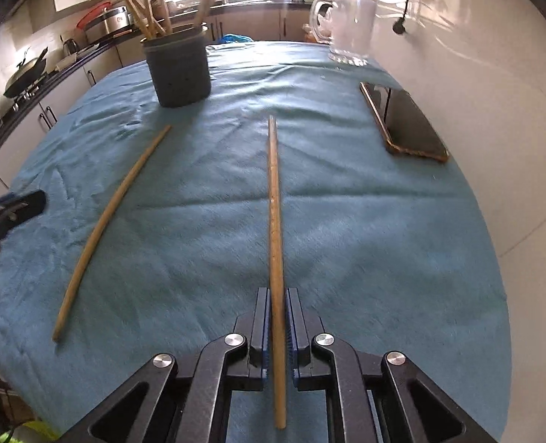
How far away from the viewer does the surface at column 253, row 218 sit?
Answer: 158 mm.
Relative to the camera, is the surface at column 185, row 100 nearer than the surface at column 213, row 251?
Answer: No.
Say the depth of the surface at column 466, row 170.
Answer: 307 mm.
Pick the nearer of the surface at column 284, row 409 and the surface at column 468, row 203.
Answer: The surface at column 284, row 409.
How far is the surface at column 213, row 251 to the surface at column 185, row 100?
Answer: 215 mm.
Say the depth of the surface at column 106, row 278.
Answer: 132 mm.
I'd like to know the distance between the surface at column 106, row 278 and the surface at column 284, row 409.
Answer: 146 mm.
